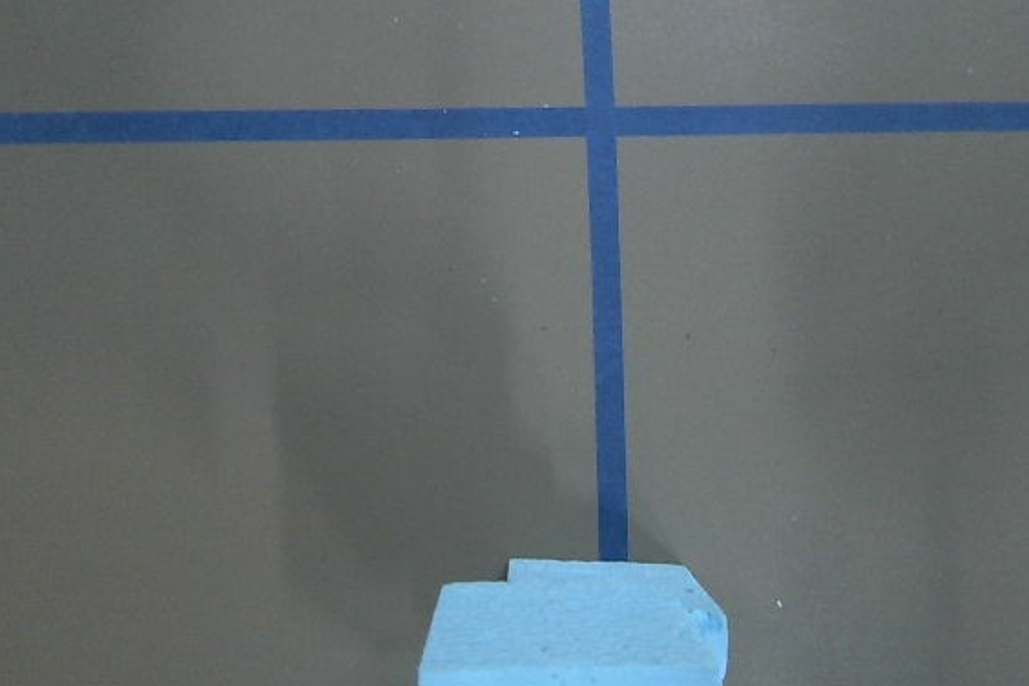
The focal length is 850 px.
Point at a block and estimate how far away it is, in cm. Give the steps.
Location: (571, 666)
Opposite edges: (420, 665), (725, 665)
Apparent span = 725 - 420 = 305 px
Actual span ≈ 6.4 cm
Depth = focal length * actual span / apparent span = 850 * 6.4 / 305 = 17.8 cm
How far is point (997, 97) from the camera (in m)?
0.299
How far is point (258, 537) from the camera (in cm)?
27.6
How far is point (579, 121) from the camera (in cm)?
28.6
